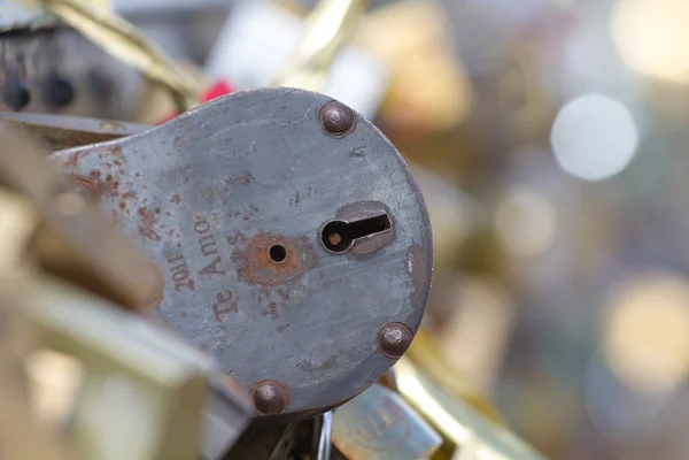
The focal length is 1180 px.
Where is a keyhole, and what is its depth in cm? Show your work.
Location: (353, 231)
Edge pixels: (323, 240), (389, 221)
Size in pixels = sqrt((389 - 323)^2 + (240 - 221)^2) = 69 px
True size: about 1.4 cm
Distance from the camera = focal length * true size / size in pixels = 1180 * 1.4 / 69 = 23.9 cm
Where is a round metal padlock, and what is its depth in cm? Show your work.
Location: (273, 240)
Edge pixels: (153, 130), (401, 354)
Size in pixels = sqrt((401 - 153)^2 + (354 - 130)^2) = 334 px
True size: about 6.7 cm
Distance from the camera = focal length * true size / size in pixels = 1180 * 6.7 / 334 = 23.7 cm
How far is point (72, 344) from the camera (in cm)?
17.2
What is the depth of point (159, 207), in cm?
23.8
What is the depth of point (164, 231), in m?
0.238
